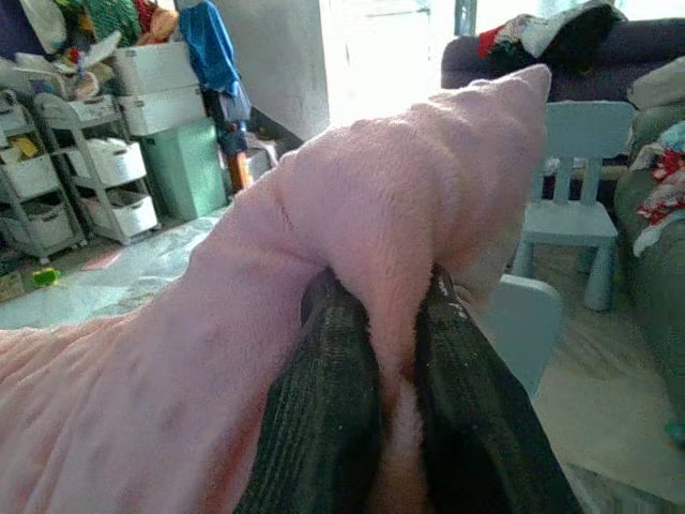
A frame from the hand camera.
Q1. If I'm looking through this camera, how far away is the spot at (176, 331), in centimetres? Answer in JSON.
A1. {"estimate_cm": 10.7}

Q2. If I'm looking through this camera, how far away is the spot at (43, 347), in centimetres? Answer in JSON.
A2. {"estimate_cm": 18.1}

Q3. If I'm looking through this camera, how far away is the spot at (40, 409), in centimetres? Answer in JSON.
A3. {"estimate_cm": 14.6}

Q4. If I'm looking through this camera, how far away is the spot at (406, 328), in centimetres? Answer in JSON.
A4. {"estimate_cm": 7.2}

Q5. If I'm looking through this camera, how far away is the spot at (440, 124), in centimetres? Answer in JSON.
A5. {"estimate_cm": 11.5}

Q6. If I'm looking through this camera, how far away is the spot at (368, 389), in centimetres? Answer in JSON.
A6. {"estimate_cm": 6.2}

